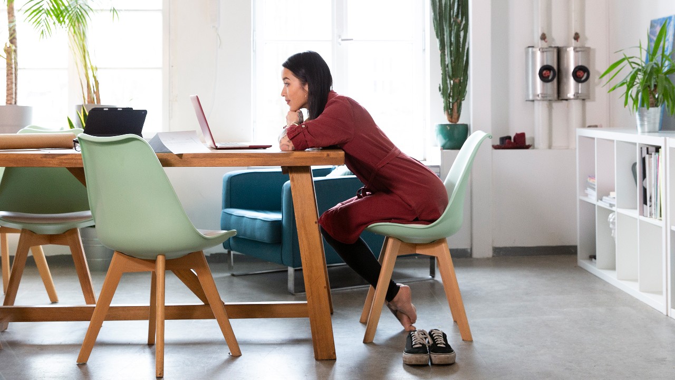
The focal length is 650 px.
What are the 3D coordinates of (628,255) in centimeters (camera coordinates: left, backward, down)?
(-171, -386, 38)

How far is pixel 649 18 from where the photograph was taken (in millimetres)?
4340

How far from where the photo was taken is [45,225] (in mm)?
3195

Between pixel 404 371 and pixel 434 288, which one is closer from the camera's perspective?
pixel 404 371

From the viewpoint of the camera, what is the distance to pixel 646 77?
12.2 ft

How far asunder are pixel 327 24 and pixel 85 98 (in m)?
1.93

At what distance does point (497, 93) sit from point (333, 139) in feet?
9.38

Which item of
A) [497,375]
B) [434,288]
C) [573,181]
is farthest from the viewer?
[573,181]

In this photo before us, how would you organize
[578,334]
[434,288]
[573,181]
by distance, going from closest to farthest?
[578,334], [434,288], [573,181]

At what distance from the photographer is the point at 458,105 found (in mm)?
4871

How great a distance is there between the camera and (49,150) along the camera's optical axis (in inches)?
110

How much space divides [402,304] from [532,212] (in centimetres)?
227

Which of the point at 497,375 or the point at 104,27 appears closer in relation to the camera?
the point at 497,375

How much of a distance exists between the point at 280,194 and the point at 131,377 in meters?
2.12

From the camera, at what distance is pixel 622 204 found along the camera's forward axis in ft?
12.6

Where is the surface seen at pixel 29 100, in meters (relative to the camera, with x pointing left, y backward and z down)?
(2.37, -5.04, -0.69)

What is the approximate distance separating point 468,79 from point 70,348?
3.42 metres

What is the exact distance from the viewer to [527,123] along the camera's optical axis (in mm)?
5129

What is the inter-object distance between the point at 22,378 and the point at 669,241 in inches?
118

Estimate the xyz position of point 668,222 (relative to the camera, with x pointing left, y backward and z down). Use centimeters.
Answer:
(-165, -327, 16)

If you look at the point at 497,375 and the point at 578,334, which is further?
the point at 578,334

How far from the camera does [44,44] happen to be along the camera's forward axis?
502cm

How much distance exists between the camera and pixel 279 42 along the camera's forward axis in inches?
202
